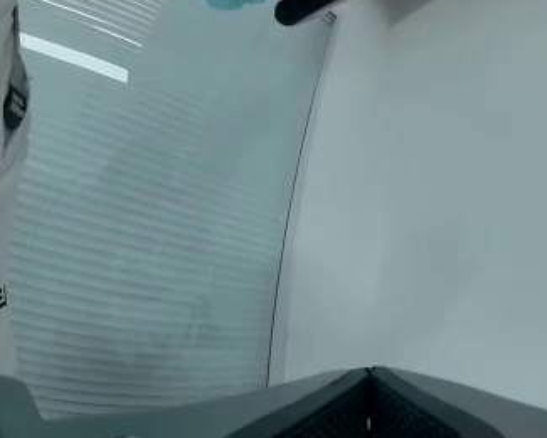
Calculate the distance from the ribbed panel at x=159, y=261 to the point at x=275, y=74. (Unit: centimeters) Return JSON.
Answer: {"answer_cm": 63.4}
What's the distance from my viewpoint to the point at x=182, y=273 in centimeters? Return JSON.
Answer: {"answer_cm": 62.4}
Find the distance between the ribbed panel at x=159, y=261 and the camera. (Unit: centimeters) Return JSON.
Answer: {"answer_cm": 61.3}
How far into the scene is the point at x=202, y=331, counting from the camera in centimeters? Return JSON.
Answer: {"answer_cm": 60.9}
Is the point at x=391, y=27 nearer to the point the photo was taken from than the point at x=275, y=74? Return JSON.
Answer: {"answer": false}
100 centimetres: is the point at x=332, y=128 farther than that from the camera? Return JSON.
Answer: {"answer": false}
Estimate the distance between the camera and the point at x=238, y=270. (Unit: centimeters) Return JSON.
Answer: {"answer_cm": 66.7}
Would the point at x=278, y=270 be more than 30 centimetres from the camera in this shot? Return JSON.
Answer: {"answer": true}
